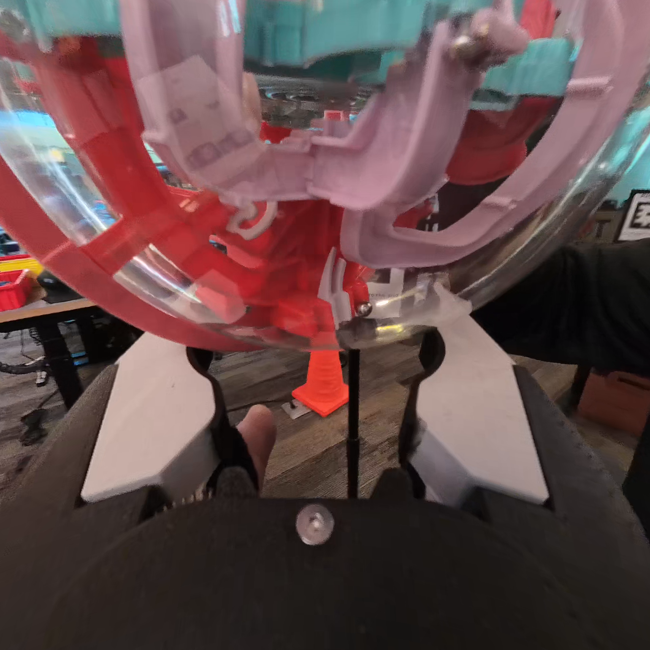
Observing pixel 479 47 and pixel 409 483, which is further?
pixel 409 483

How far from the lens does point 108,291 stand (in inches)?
2.54

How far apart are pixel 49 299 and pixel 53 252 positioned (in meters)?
1.70

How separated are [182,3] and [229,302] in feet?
0.16

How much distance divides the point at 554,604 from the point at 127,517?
66 mm

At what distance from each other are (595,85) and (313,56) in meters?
0.04

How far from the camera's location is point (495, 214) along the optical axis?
0.197 feet

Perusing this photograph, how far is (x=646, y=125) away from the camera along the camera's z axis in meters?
0.05

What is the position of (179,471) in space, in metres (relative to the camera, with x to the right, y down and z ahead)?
(-0.030, 0.030, 0.063)

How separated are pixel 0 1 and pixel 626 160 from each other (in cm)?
10.2

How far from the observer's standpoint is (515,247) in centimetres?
6.7

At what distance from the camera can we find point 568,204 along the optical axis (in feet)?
0.20

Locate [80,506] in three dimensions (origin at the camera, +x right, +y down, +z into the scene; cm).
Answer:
(-4.4, 3.2, 5.5)

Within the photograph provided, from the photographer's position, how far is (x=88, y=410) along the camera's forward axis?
0.07 meters

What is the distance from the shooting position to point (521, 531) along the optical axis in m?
0.06

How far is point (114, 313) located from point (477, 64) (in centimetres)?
8.1

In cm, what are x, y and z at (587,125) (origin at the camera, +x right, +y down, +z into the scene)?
(4.2, -3.3, 5.0)

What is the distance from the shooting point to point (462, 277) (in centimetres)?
7.2

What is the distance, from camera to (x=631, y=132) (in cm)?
5.4
